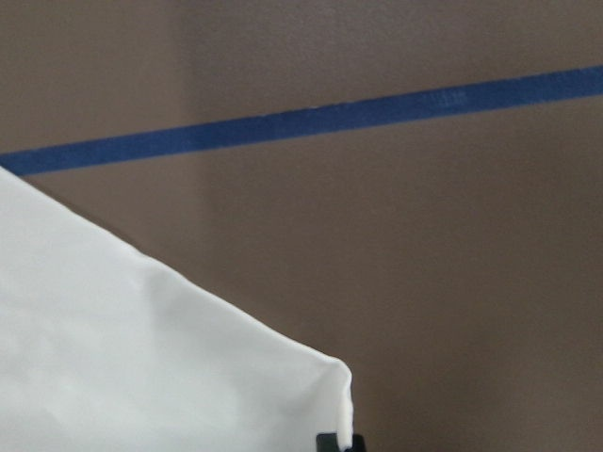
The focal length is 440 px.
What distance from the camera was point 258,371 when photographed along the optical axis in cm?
16.9

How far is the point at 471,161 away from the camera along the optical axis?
0.158 m

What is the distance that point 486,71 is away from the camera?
15.6 centimetres

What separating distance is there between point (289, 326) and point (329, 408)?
1.30 inches

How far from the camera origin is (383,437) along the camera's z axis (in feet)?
0.546

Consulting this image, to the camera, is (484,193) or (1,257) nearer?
(484,193)

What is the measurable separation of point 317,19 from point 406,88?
42 millimetres

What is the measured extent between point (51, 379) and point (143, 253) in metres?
0.066

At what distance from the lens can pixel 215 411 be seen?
172 mm

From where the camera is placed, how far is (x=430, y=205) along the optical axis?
0.160 m

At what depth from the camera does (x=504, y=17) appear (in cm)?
15.4

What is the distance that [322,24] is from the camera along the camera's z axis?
0.528 feet

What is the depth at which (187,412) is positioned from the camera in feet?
0.568

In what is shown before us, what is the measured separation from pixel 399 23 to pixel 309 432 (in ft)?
0.510

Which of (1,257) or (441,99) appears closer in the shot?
(441,99)

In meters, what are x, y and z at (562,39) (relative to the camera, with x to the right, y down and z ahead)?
(0.092, -0.065, 0.153)

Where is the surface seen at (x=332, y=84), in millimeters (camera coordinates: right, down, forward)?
(11, -52, 162)

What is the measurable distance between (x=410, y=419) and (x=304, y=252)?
0.075m

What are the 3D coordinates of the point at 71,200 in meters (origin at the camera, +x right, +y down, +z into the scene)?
(-0.093, -0.010, 0.175)

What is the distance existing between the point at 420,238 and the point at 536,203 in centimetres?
4.3
